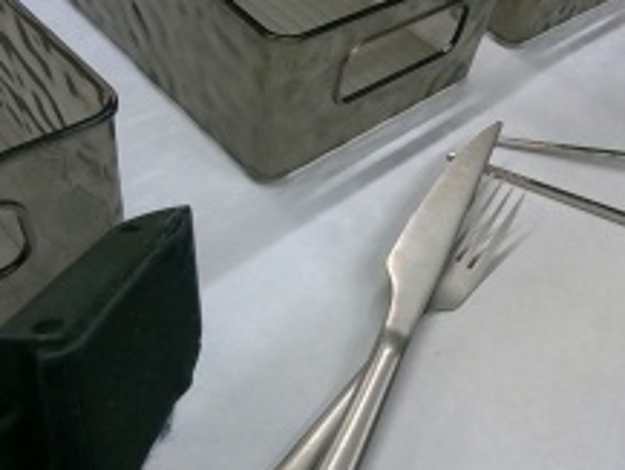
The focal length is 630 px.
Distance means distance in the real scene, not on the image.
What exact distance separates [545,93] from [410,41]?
0.323ft

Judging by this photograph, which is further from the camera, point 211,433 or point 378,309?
point 378,309

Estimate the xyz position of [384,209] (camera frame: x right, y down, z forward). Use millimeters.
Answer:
(32, -12, 273)

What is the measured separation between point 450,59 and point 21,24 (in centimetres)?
19.2

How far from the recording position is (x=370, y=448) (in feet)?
0.68

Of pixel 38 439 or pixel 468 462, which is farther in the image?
pixel 468 462

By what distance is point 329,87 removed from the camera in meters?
0.25

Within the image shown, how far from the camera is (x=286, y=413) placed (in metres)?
0.21

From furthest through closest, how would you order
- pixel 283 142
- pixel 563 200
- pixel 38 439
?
pixel 563 200 > pixel 283 142 > pixel 38 439

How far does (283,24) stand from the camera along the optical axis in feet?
1.13

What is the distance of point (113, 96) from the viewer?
7.20 inches

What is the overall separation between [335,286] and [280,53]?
0.09 m

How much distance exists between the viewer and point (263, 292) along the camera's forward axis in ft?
0.79

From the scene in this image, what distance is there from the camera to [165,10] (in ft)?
0.85

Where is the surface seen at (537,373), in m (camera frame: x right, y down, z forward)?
(0.085, 0.052, 0.231)

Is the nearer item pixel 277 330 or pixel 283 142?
pixel 277 330

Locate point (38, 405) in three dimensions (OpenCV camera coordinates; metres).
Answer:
(-0.027, 0.017, 0.067)

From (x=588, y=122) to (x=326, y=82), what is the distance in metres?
0.17

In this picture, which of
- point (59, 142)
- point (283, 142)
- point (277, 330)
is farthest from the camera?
point (283, 142)

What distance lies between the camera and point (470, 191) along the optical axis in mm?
256

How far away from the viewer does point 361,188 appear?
279mm

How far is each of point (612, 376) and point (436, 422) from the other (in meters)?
0.08

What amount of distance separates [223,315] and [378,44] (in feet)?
0.46
